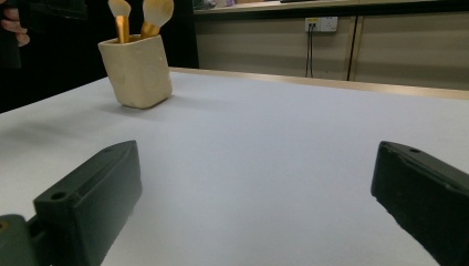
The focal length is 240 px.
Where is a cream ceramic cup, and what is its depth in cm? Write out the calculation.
Position in the image: (134, 60)
Edges: (130, 42), (145, 108)
Apparent span = sqrt((145 - 130)^2 + (108 - 42)^2) = 68 px
Real span: about 10.4 cm
Distance from the camera = focal length * real span / apparent span = 240 * 10.4 / 68 = 36.7 cm
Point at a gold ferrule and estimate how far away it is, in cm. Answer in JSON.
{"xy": [121, 19], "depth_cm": 37.3}
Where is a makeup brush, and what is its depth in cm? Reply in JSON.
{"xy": [160, 12], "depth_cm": 36.8}
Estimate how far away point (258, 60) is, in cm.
160.8
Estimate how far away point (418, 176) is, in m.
0.066
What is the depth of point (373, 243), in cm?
16.6
